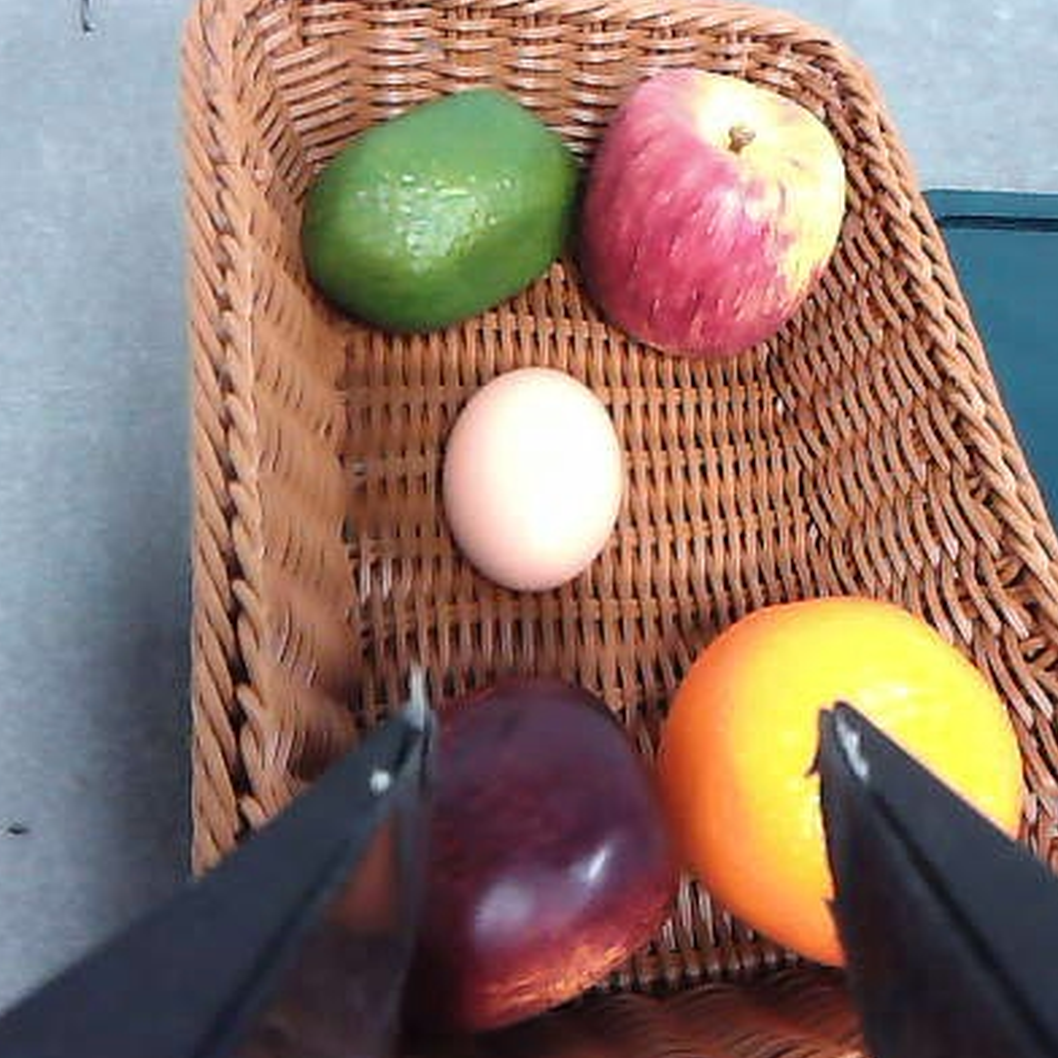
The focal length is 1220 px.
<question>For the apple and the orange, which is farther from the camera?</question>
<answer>That's the apple.</answer>
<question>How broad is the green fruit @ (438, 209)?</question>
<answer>Approximately 0.053 metres.</answer>
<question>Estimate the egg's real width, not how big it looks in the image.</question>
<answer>I'd estimate 0.044 metres.</answer>
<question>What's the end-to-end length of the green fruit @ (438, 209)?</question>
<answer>Probably 0.076 metres.</answer>
